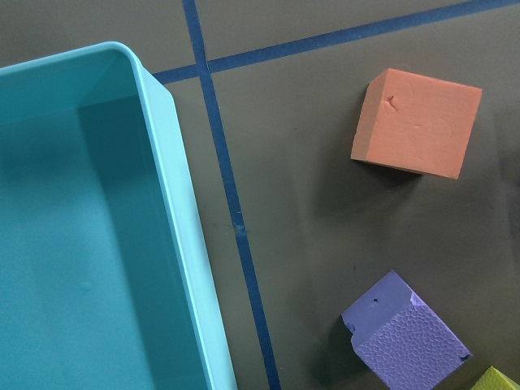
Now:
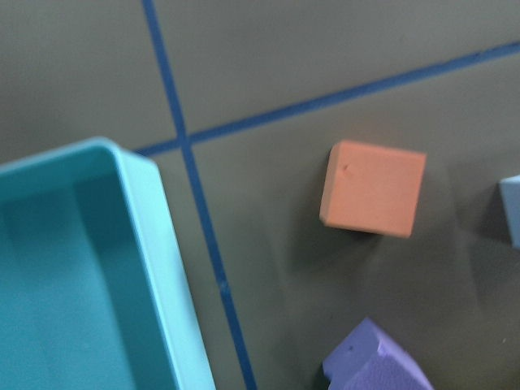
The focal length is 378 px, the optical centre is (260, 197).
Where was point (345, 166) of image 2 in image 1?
[390, 97]
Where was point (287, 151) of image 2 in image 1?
[319, 84]
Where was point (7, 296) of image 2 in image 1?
[3, 230]
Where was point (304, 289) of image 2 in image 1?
[327, 237]
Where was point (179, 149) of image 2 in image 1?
[197, 77]
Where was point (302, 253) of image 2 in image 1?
[328, 198]
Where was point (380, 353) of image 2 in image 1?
[413, 304]
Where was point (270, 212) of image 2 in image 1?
[296, 152]
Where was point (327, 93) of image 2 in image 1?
[369, 18]
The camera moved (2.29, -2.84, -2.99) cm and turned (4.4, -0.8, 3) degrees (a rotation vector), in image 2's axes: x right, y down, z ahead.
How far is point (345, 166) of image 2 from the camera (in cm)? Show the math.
Same point in image 1: (390, 97)
Lens distortion: small
Corrected for the turn = (390, 97) rotated by (-4.4, 0.8, -3) degrees = (389, 120)
Disparity in y = 120 - 166 = -46 px
Pixels from centre = 120 - 197 = -77 px
Depth = (focal length * move down - pixels from centre * move ahead) / disparity = (378 * (-2.84) - (-77) * (-2.99)) / (-46) = (-1073.52 - 230.23) / (-46) = -1303.75 / (-46) = 28.3 cm
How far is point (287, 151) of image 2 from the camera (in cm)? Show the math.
Same point in image 1: (319, 84)
Lens distortion: small
Corrected for the turn = (319, 84) rotated by (-4.4, 0.8, -3) degrees = (318, 112)
Disparity in y = 112 - 151 = -39 px
Pixels from centre = 112 - 197 = -85 px
Depth = (focal length * move down - pixels from centre * move ahead) / disparity = (378 * (-2.84) - (-85) * (-2.99)) / (-39) = (-1073.52 - 254.15) / (-39) = -1327.67 / (-39) = 34.0 cm
